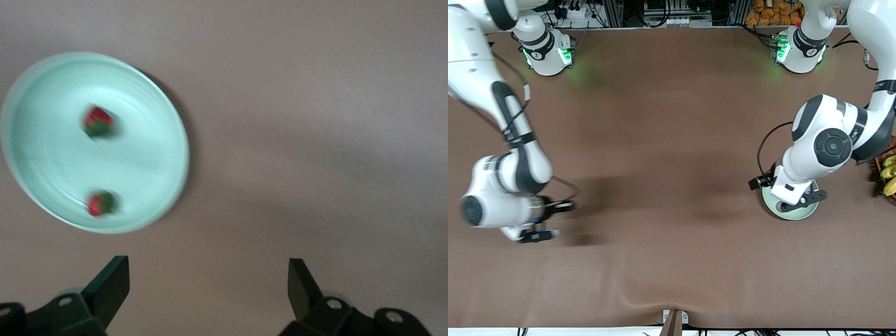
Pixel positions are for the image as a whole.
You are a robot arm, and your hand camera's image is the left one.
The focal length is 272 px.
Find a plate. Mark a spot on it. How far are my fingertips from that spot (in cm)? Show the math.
Where the fingertips would meet: pixel (209, 273), depth ≈ 16.4 cm
Plate: pixel (163, 130), depth ≈ 30.6 cm
Forward = object depth - fingertip depth = 30.6 - 16.4 = 14.2 cm
Right of the fingertips ≈ -6.1 cm
Down from the fingertips ≈ -10.9 cm
Straight-line distance = √(forward² + right² + down²) = √(14.2² + (-6.1)² + (-10.9)²) = 18.9 cm
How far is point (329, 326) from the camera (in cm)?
9.1
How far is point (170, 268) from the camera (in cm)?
37.2
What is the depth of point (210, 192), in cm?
34.0
